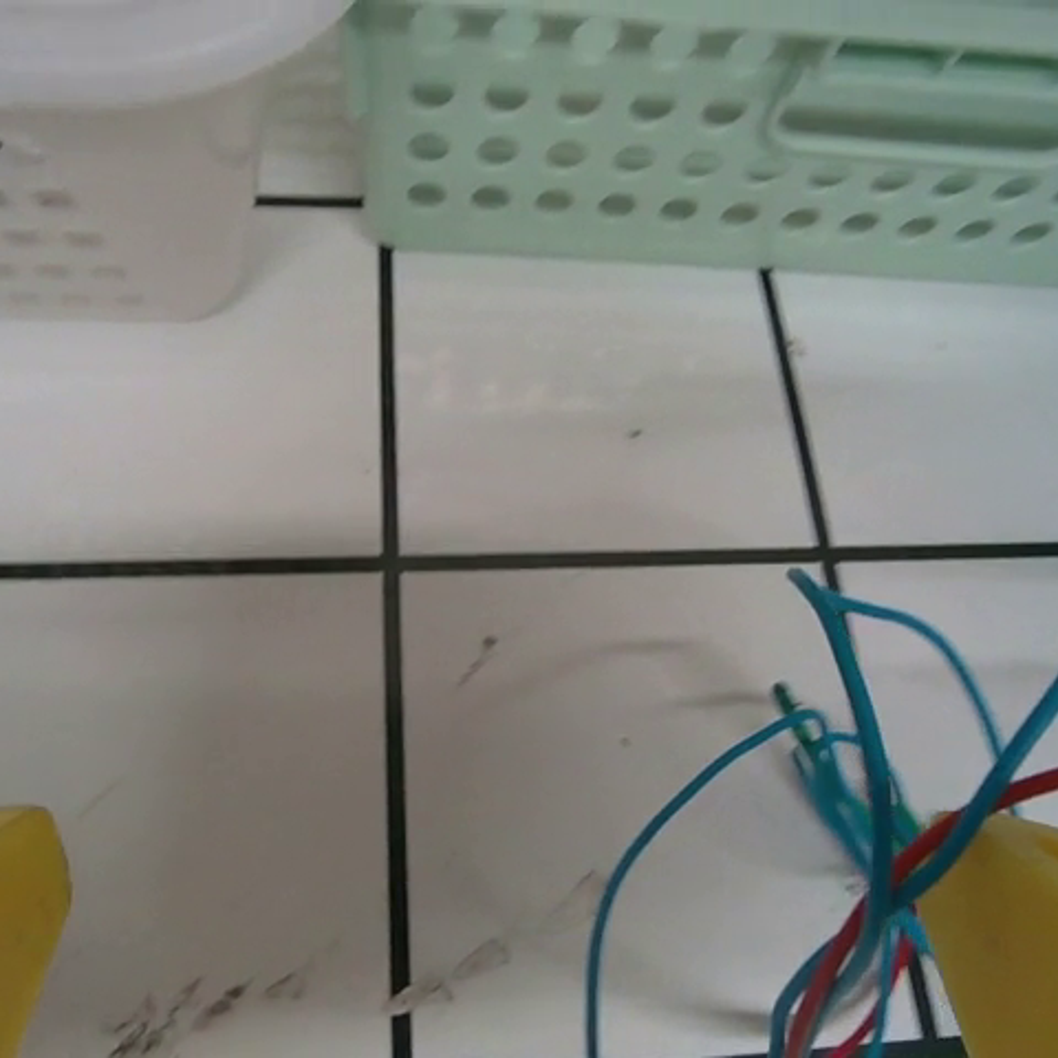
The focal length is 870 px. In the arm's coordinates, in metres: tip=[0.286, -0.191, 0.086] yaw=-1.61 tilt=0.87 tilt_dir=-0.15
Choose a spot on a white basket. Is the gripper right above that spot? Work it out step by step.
White basket: pixel (51, 164)
Where the gripper would land: (440, 876)
Offset right in the picture: about -0.067 m
Offset up in the picture: about 0.099 m
Picture right, in the arm's axes = (cos(yaw), sin(yaw)) = (cos(-1.61), sin(-1.61)) = (-0.039, -0.999)
Picture up, in the arm's axes = (-sin(yaw), cos(yaw)) = (0.999, -0.039)
Move = offset right * picture right + offset up * picture up = -0.067 * (-0.039, -0.999) + 0.099 * (0.999, -0.039) = (0.102, 0.063) m
Target = tip + move = (0.286, -0.191) + (0.102, 0.063) = (0.388, -0.128) m
Length of the move = sqrt(0.102^2 + 0.063^2) = 0.120 m
Lined up (within 0.02 m)? 0.120 >= 0.02, so no
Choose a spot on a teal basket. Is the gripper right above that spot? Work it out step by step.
Teal basket: pixel (1001, 142)
Where the gripper would land: (440, 876)
Offset right in the picture: about 0.112 m
Offset up in the picture: about 0.141 m
Picture right, in the arm's axes = (cos(yaw), sin(yaw)) = (cos(-1.61), sin(-1.61)) = (-0.039, -0.999)
Picture up, in the arm's axes = (-sin(yaw), cos(yaw)) = (0.999, -0.039)
Move = offset right * picture right + offset up * picture up = 0.112 * (-0.039, -0.999) + 0.141 * (0.999, -0.039) = (0.136, -0.117) m
Target = tip + move = (0.286, -0.191) + (0.136, -0.117) = (0.422, -0.308) m
Length of the move = sqrt(0.136^2 + (-0.117)^2) = 0.179 m
Lined up (within 0.02 m)? 0.179 >= 0.02, so no
